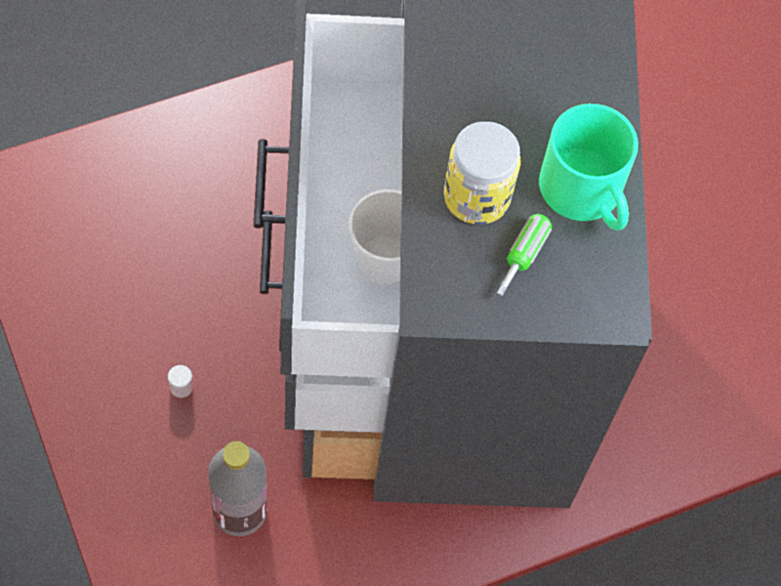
1. Depth ordering question: pixel (271, 355) in front of the jar at (481, 173) relative to the camera? Answer yes or no.
no
2. depth from camera for pixel (389, 27)
Answer in m.
about 1.92 m
3. Next, the distance between the cylinder at (180, 381) and the screwdriver at (526, 247). Answer in m.
about 0.63 m
4. Has the mug at (589, 153) got more than 0.8 m of space between it and the camera? Answer yes or no.
yes
5. How far is pixel (225, 531) from where the picture was taken, in m?
about 2.14 m
6. What's the depth of the cylinder at (180, 381) in this frame, in m?
about 2.18 m
7. I need to know: is pixel (763, 241) nearer the camera than the screwdriver at (526, 247) is? Answer yes or no.
no
